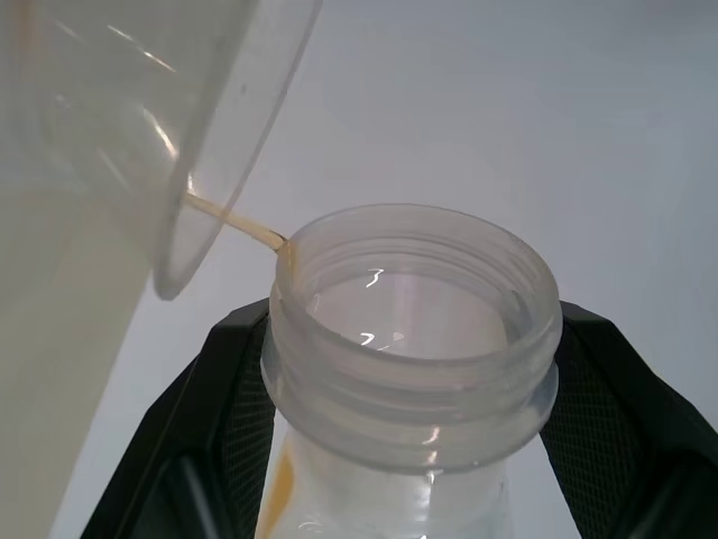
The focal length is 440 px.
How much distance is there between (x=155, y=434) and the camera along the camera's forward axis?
0.062 m

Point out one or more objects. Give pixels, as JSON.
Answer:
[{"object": "thin orange thread", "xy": [238, 222]}]

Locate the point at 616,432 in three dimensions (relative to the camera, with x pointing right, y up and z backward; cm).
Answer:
(3.8, -2.4, -6.3)

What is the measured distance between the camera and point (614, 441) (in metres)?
0.064

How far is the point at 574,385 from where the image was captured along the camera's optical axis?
0.073 metres

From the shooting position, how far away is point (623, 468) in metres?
0.062

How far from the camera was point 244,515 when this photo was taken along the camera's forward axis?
2.67 inches

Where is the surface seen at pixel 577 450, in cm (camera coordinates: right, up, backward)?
(3.7, -3.0, -7.2)

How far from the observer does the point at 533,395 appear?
0.075 metres

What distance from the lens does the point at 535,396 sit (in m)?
0.076

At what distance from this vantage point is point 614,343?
0.073 m

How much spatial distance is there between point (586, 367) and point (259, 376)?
0.174 ft

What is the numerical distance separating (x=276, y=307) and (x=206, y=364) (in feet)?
0.051
